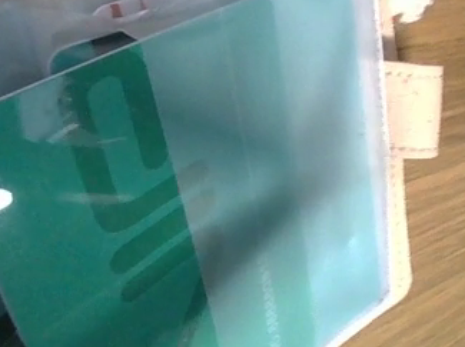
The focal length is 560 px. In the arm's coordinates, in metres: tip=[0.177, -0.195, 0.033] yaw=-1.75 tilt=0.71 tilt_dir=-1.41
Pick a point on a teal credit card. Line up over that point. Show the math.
Teal credit card: at (138, 194)
Spot straight below the gripper: (255, 281)
Offset right in the picture ≈ -0.024 m
Offset up in the picture ≈ 0.025 m
Picture right, in the arm's axes = (cos(yaw), sin(yaw)) = (cos(-1.75), sin(-1.75)) = (-0.178, -0.984)
Picture up, in the arm's axes = (-sin(yaw), cos(yaw)) = (0.984, -0.178)
Move = offset right * picture right + offset up * picture up = -0.024 * (-0.178, -0.984) + 0.025 * (0.984, -0.178) = (0.029, 0.019) m
Target = tip + move = (0.177, -0.195) + (0.029, 0.019) = (0.206, -0.176) m
Length of the move = sqrt(0.029^2 + 0.019^2) = 0.035 m
Already lined up (within 0.02 m)? 0.035 >= 0.02, so no
